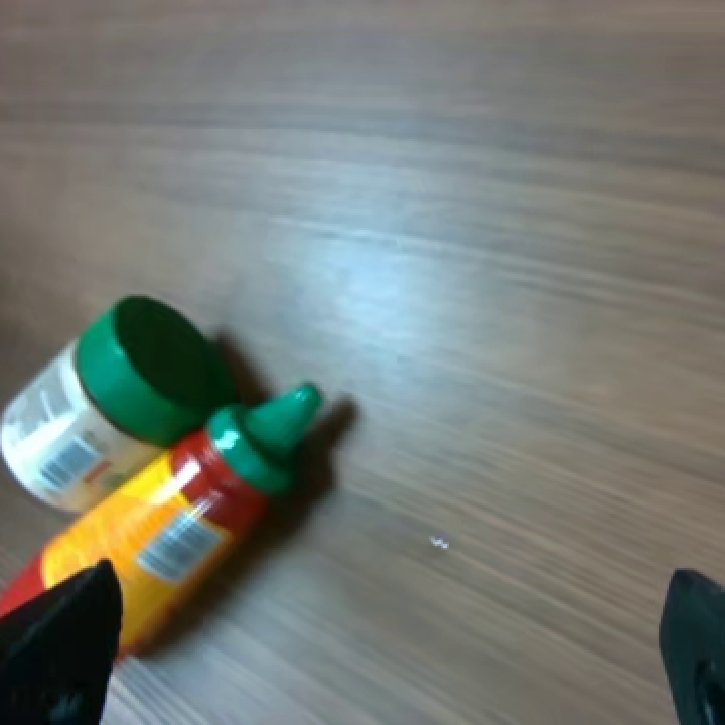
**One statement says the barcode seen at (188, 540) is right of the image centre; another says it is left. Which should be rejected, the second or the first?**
the first

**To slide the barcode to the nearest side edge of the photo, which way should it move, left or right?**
left

